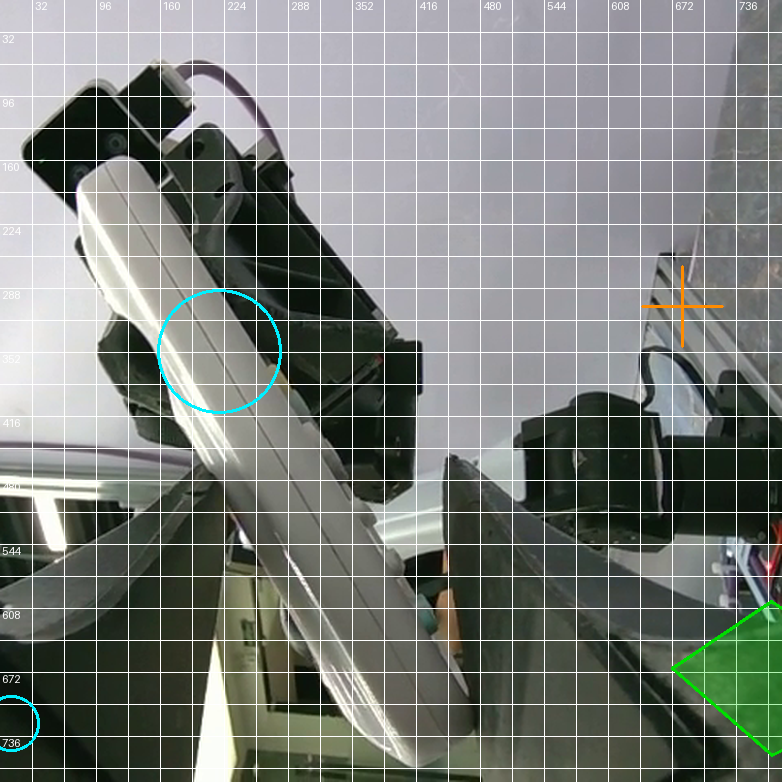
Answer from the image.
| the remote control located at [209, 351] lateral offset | 0.02 m left |
